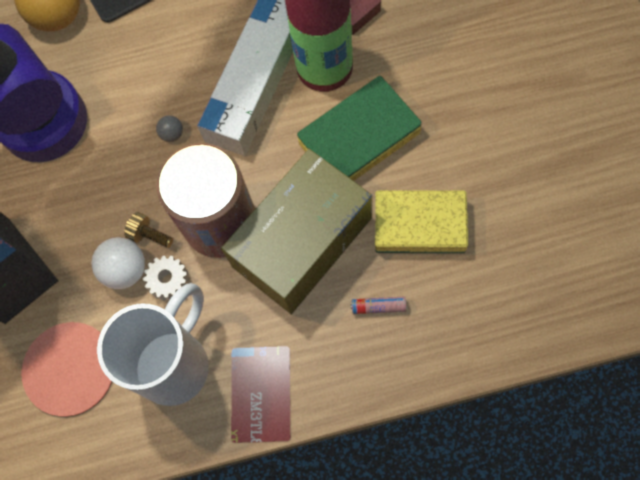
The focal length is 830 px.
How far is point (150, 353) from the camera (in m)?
0.77
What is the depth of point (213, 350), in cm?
77.2
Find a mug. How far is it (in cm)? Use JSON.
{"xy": [154, 348], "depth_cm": 77.2}
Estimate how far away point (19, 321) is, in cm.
79.3
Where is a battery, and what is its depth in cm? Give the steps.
Pixel: (378, 305)
Edges: (351, 306), (405, 304)
Apparent size = √((405 − 351)² + (306 − 304)²) = 54 px
True size ≈ 5.0 cm
Depth = focal length × true size / apparent size = 830 × 5.0 / 54 = 76.9 cm
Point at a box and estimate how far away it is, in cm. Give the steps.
Pixel: (299, 230)
Edges: (253, 284), (344, 175)
Apparent size = √((344 − 253)² + (284 − 175)²) = 142 px
True size ≈ 12.9 cm
Depth = focal length × true size / apparent size = 830 × 12.9 / 142 = 75.4 cm
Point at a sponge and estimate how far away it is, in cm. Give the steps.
Pixel: (421, 222)
Edges: (375, 222), (467, 222)
Apparent size = 467 − 375 = 92 px
True size ≈ 8.6 cm
Depth = focal length × true size / apparent size = 830 × 8.6 / 92 = 77.6 cm
